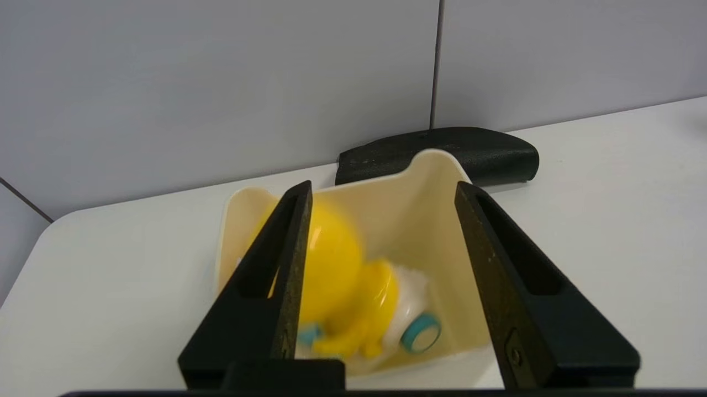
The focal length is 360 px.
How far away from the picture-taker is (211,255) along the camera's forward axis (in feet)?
1.029

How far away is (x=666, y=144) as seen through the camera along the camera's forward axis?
346mm

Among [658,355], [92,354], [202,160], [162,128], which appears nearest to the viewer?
[658,355]

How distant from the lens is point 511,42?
0.305m

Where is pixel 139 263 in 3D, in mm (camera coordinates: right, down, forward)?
(-191, 56, 316)

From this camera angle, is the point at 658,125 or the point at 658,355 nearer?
the point at 658,355

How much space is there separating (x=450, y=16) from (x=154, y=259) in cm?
32.6

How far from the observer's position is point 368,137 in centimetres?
35.9

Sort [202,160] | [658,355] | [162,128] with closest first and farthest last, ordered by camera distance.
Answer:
[658,355], [162,128], [202,160]

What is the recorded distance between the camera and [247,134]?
13.26 inches

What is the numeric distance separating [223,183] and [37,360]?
203mm

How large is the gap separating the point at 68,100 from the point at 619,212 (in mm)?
467

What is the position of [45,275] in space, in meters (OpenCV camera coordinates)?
(-0.277, 0.068, 0.318)

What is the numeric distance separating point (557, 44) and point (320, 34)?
211 millimetres

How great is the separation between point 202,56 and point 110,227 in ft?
0.652

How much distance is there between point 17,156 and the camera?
1.032ft

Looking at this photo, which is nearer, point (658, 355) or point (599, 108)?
point (658, 355)

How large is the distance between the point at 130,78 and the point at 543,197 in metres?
0.363

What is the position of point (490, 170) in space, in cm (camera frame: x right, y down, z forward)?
(12.3, -2.8, 31.7)

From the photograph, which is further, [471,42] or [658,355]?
[471,42]

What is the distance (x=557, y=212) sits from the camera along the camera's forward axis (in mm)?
307

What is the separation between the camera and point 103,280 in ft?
1.008

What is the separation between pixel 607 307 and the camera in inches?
9.82
